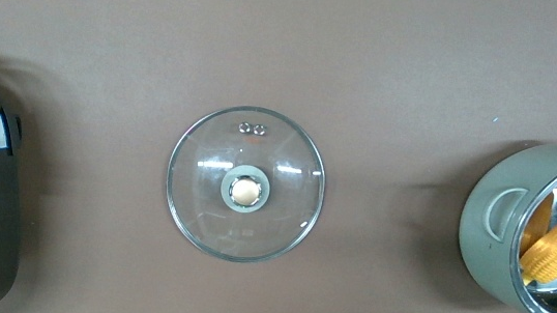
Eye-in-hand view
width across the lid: 24 cm.
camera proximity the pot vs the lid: The pot.
